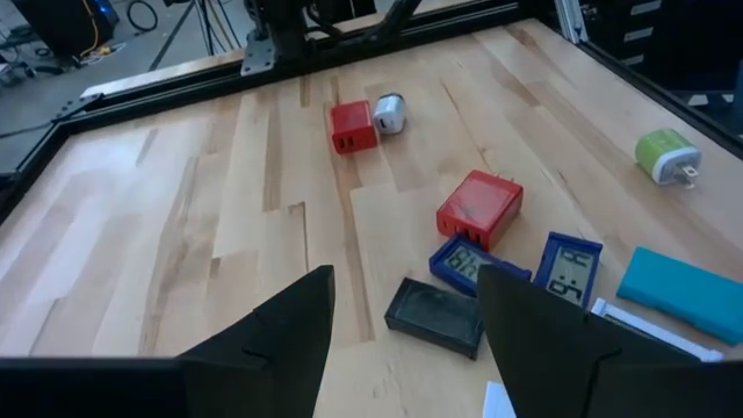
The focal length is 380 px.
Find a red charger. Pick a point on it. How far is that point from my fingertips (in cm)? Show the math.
Where the fingertips would meet: at (409, 278), depth ≈ 11.0 cm
Red charger: at (478, 210), depth ≈ 28.1 cm
Forward = object depth − fingertip depth = 28.1 − 11.0 = 17.1 cm
Right of the fingertips ≈ 6.8 cm
Down from the fingertips ≈ -2.1 cm
Distance = √(forward² + right² + down²) = √(17.1² + 6.8² + (-2.1)²) = 18.5 cm
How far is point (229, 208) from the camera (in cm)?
37.9
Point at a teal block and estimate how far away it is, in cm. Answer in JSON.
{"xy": [666, 285], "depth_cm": 22.8}
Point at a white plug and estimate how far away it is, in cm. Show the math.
Location: (390, 105)
Edges: (389, 94), (389, 134)
Size in pixels = 134 − 94 = 40 px
Physical size ≈ 4.4 cm
Depth = focal length × physical size ÷ size in pixels = 380 × 4.4 ÷ 40 = 41.8 cm
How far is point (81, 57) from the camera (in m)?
3.71
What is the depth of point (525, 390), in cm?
8.0
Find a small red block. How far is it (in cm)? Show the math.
Location: (354, 134)
Edges: (332, 131), (372, 123)
Size in pixels = √((372 − 332)² + (131 − 123)²) = 41 px
Physical size ≈ 4.2 cm
Depth = focal length × physical size ÷ size in pixels = 380 × 4.2 ÷ 41 = 38.9 cm
